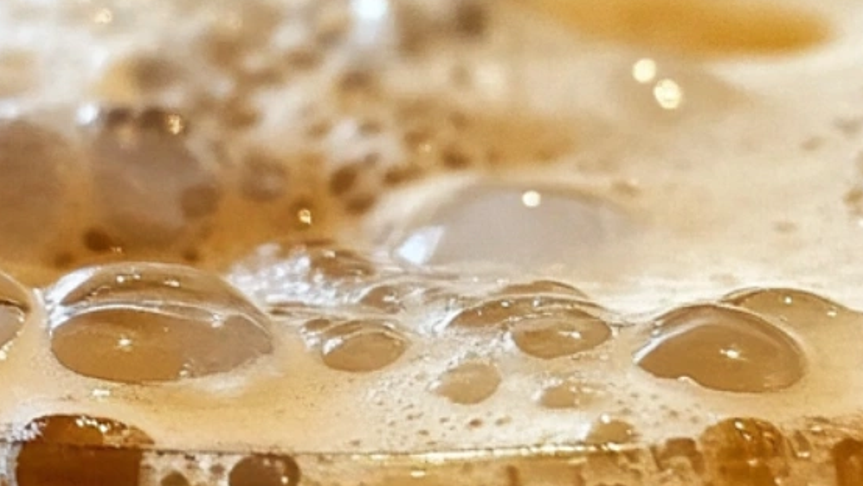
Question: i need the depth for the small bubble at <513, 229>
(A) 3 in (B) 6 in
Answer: B

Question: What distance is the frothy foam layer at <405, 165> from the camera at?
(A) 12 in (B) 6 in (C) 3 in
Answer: B

